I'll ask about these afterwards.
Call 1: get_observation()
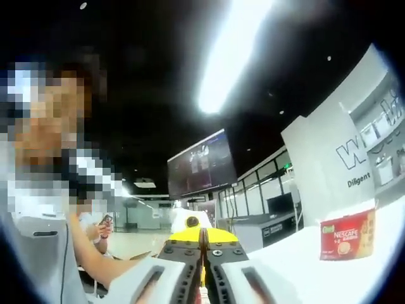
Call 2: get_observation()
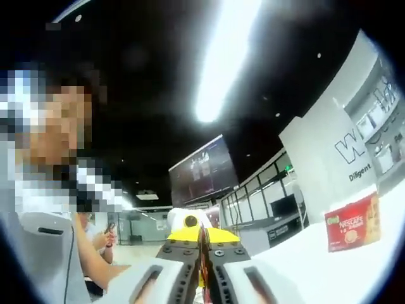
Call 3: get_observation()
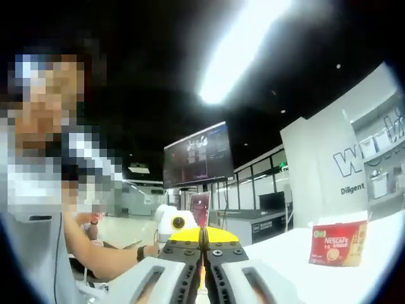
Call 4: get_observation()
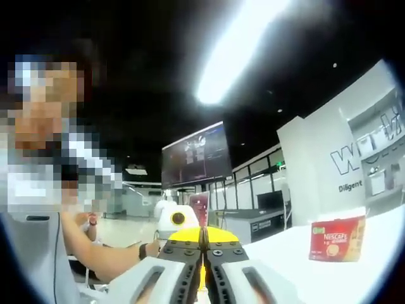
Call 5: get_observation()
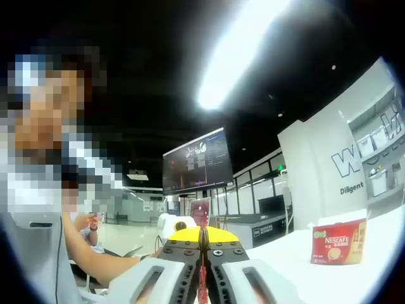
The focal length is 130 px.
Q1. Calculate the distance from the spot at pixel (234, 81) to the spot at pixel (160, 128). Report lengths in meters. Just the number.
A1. 1.69

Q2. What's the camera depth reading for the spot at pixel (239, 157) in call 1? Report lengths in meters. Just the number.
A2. 3.79

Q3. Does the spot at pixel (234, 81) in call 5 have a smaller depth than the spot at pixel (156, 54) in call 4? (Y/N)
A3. N.

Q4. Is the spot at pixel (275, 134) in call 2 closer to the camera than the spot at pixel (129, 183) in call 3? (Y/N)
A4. Y.

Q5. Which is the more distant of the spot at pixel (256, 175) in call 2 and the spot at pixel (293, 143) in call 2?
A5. spot at pixel (256, 175) in call 2

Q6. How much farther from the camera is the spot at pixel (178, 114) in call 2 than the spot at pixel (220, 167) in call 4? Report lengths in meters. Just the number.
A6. 1.32

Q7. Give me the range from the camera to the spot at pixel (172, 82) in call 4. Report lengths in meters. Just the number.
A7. 1.66

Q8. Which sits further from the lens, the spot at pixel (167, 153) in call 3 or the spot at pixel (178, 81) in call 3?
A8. spot at pixel (178, 81) in call 3

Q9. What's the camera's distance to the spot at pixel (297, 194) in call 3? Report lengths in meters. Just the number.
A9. 2.18

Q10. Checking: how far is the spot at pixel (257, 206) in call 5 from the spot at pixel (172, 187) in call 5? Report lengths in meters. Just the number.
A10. 4.01

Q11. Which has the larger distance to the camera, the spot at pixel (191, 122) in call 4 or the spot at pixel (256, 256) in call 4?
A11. spot at pixel (191, 122) in call 4

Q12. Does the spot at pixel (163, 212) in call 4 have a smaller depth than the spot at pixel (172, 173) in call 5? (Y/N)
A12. Y.

